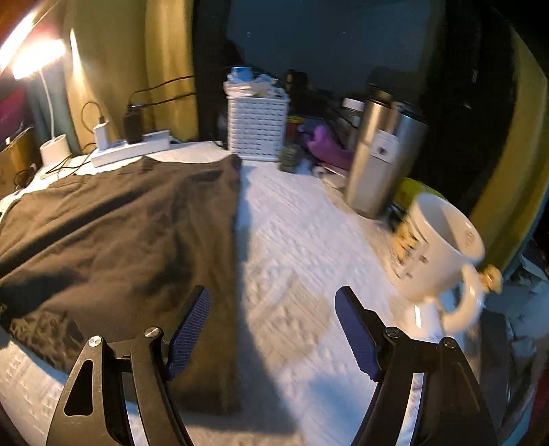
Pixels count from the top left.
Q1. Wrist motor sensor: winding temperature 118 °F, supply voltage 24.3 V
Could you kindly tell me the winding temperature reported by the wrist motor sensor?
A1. The winding temperature is 118 °F.

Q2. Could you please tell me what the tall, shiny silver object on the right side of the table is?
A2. It looks like a metal cylinder, such as a tumbler or canister.

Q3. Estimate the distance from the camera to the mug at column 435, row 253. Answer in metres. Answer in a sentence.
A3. The mug at column 435, row 253 sits 0.143 m from the camera.

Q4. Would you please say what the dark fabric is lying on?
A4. The white tabletop.

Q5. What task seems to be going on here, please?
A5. The gripper seems to be handling or folding a dark cloth on a table.

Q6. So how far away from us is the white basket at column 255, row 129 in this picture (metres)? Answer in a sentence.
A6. From where the picture was taken, the white basket at column 255, row 129 is about 0.321 m away.

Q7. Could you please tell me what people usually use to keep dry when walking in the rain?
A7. An umbrella or raincoat.

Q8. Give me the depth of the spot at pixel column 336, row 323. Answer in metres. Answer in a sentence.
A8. The distance from the camera to the spot at pixel column 336, row 323 is 0.163 m.

